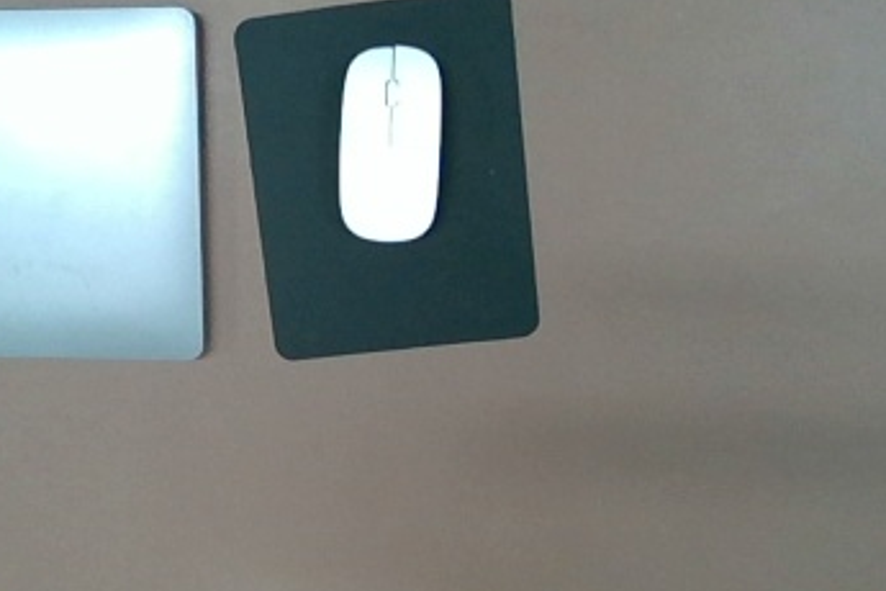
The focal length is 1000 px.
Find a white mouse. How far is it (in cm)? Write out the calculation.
Pixel: (391, 88)
Edge pixels: (390, 47), (390, 242)
Size in pixels = 242 - 47 = 195 px
Physical size ≈ 11.4 cm
Depth = focal length * physical size / size in pixels = 1000 * 11.4 / 195 = 58.5 cm
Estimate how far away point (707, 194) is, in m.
0.59
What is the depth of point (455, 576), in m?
0.65
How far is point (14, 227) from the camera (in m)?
0.61
